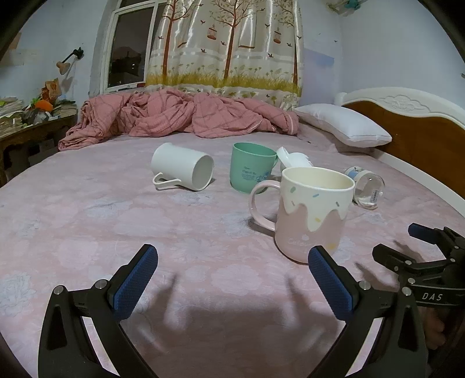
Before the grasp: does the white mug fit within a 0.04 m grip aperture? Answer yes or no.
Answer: no
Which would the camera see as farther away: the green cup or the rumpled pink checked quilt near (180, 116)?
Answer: the rumpled pink checked quilt
